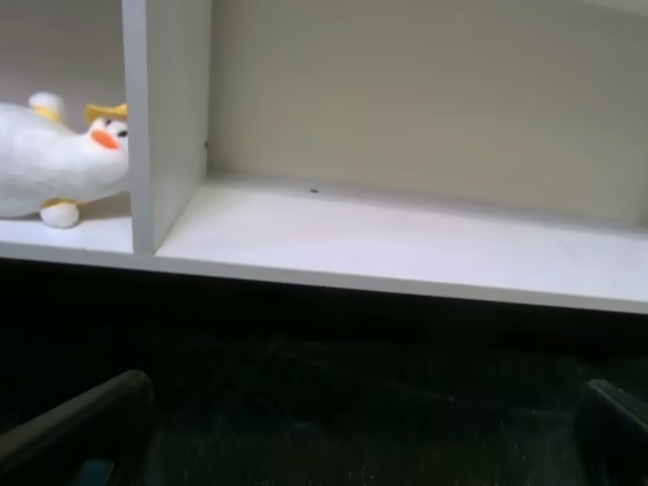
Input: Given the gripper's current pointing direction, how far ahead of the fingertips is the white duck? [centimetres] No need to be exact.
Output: Around 20 cm forward.
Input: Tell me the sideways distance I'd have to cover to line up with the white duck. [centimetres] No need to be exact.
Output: About 23 cm left.
